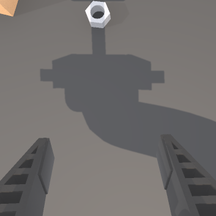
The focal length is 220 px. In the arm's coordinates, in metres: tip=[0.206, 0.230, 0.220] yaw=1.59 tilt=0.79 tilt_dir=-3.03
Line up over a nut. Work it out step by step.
Nut: at (95, 8)
Going straight down, the gripper lands at: (117, 135)
Gap right in the image ≈ -0.021 m
Gap up in the image ≈ 0.151 m
Image right, in the arm's axes = (cos(yaw), sin(yaw)) = (cos(1.59), sin(1.59)) = (-0.019, 1.000)
Image up, in the arm's axes = (-sin(yaw), cos(yaw)) = (-1.000, -0.019)
Move = gap right · image right + gap up · image up = -0.021 · (-0.019, 1.000) + 0.151 · (-1.000, -0.019) = (-0.151, -0.024) m
New position = tip + move = (0.206, 0.230) + (-0.151, -0.024) = (0.055, 0.206) m
Length of the move = √((-0.151)² + (-0.024)²) = 0.153 m
Lined up before moving (within 0.02 m)? 0.153 ≥ 0.02, so no
